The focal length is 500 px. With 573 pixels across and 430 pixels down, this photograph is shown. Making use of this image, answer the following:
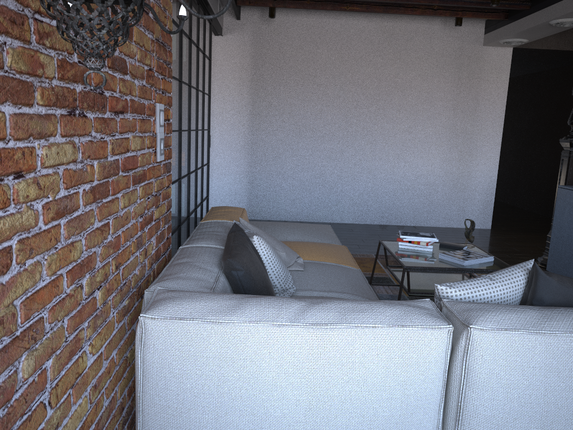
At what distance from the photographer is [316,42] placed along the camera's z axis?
640 centimetres

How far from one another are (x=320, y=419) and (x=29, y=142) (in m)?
1.16

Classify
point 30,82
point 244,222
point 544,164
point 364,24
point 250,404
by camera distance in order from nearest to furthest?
point 30,82
point 250,404
point 244,222
point 364,24
point 544,164

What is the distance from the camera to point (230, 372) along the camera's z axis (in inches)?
62.0

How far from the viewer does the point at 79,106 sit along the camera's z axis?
1.34m

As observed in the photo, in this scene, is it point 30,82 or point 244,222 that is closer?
point 30,82

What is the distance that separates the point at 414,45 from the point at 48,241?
6.16 meters

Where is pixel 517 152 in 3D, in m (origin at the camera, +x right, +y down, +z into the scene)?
(4.33, -1.24, 9.30)

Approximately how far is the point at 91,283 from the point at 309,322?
68cm

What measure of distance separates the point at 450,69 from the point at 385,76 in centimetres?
86

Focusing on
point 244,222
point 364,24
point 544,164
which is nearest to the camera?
point 244,222

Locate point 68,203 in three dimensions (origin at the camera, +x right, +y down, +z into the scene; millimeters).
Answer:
(-563, -38, 1281)

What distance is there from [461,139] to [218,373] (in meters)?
5.91

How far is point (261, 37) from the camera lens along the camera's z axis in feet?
20.9

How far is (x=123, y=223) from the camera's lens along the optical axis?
1.78m

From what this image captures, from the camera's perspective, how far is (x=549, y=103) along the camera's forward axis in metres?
8.29

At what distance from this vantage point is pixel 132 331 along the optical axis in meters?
1.96

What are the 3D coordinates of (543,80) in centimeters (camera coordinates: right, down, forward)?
(440, -235, 849)

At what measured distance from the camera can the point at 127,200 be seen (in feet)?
5.95

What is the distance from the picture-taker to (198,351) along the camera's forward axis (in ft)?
5.16

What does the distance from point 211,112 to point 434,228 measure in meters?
3.37

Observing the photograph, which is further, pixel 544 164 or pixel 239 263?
pixel 544 164

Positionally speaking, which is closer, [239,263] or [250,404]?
[250,404]
